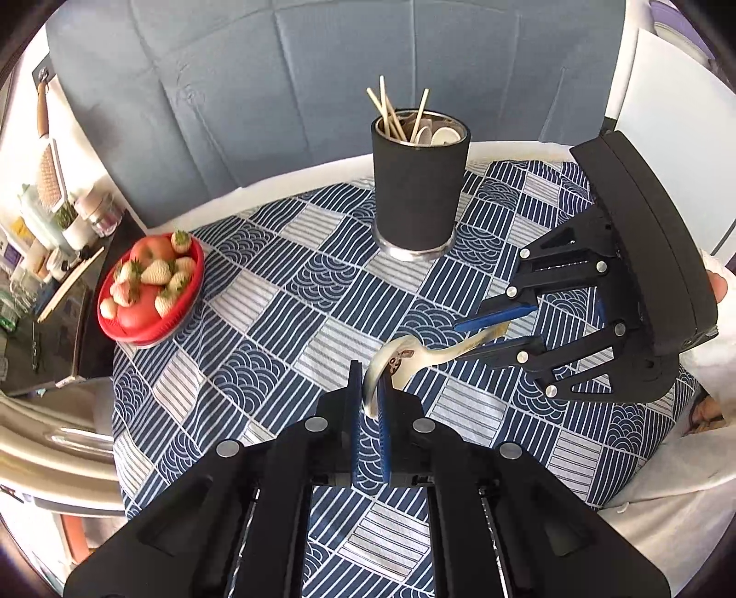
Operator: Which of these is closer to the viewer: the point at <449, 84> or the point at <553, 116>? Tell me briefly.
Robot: The point at <449, 84> is nearer the lens.
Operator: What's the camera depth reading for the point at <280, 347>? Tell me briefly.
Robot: Approximately 12.2 in.
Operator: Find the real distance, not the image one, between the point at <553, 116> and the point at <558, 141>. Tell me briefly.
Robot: Estimated: 3.4 in.
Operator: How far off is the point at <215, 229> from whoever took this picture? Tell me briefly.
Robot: Estimated at 16.4 in.
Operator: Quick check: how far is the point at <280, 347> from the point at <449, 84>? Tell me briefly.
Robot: Straight line: 20.0 in.
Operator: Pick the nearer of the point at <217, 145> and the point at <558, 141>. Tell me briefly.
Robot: That would be the point at <217, 145>.
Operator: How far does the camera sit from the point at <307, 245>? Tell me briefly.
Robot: Maybe 15.3 in.
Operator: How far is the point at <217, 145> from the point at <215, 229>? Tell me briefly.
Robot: Best guess: 5.9 in.
